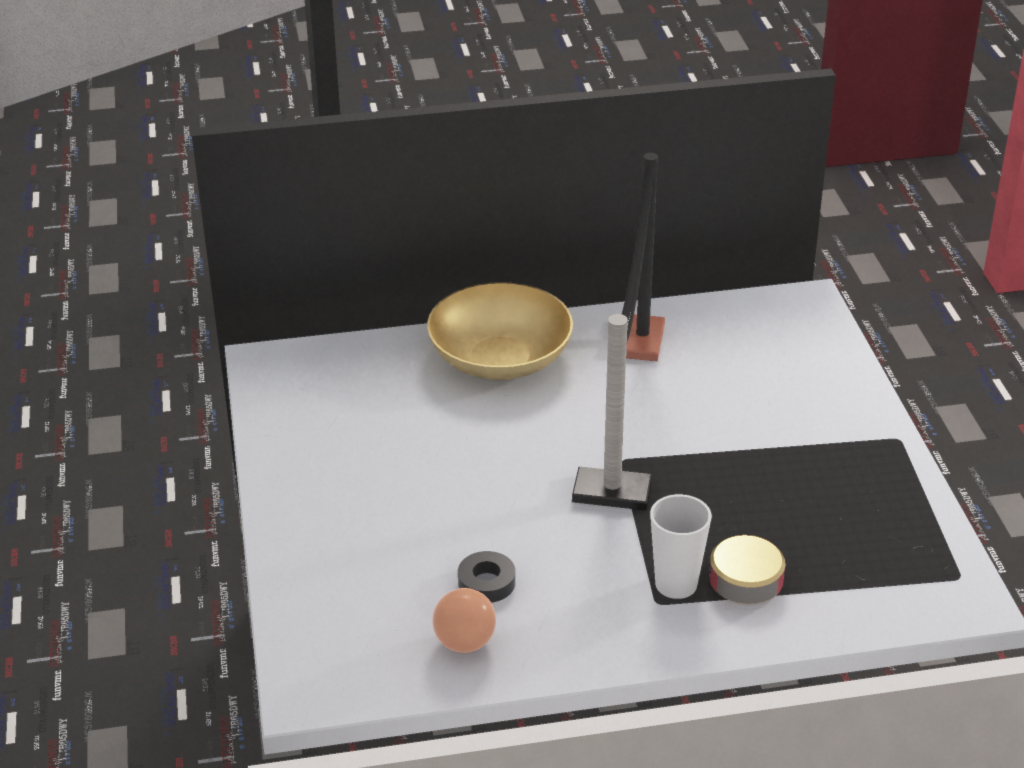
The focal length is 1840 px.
the cup at (678, 543) ↔ the can at (747, 569) distance	0.1m.
the can at (747, 569) distance from viewpoint	2.1m.
which nearer the cup at (678, 543) vs the point at (152, 506)	The cup at (678, 543).
point-to-point distance the ball at (464, 620)–the point at (466, 372)	0.5m.
the point at (899, 109) depth value	4.0m.
foreground pick, the point at (466, 372) vs the point at (382, 659)	The point at (382, 659).
depth at the ball at (464, 620)	2.0m.
